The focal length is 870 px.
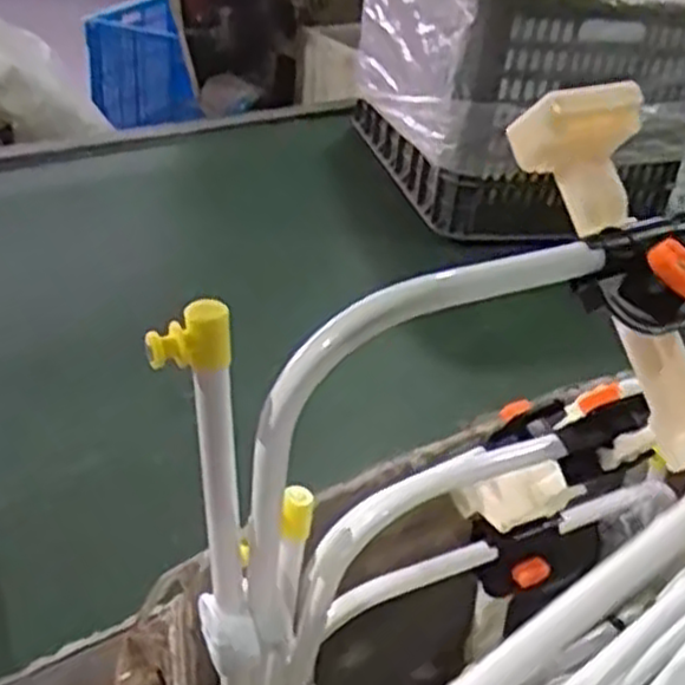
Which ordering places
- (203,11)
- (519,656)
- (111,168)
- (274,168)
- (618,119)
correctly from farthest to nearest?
(203,11) > (274,168) > (111,168) > (618,119) > (519,656)

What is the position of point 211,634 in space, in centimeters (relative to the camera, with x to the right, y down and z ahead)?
(-7.3, 16.3, 49.5)

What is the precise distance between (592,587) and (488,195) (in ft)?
3.499

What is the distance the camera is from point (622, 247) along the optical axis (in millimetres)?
430

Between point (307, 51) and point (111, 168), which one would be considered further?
point (307, 51)

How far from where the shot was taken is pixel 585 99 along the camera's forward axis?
0.444 meters

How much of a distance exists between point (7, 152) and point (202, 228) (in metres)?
0.427

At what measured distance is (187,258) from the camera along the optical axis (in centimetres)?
184.6

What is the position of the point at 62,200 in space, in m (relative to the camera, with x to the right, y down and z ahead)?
(-0.487, -0.247, 1.507)

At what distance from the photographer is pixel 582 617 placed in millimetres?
398

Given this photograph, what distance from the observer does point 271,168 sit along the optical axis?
1.770 meters

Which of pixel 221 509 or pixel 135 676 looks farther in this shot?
pixel 135 676

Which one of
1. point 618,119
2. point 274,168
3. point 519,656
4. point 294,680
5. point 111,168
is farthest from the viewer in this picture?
point 274,168

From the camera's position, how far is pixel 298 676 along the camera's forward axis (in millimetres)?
621

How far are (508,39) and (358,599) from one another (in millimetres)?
860

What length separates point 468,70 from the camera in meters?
1.261

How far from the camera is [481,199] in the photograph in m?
1.406

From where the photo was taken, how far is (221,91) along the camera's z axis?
2.441m

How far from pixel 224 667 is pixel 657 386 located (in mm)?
285

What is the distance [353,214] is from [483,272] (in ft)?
5.174

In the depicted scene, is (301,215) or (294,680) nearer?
(294,680)

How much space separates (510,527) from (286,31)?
6.412ft

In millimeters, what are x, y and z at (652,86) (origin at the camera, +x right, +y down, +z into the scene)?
(472, -389, 1317)
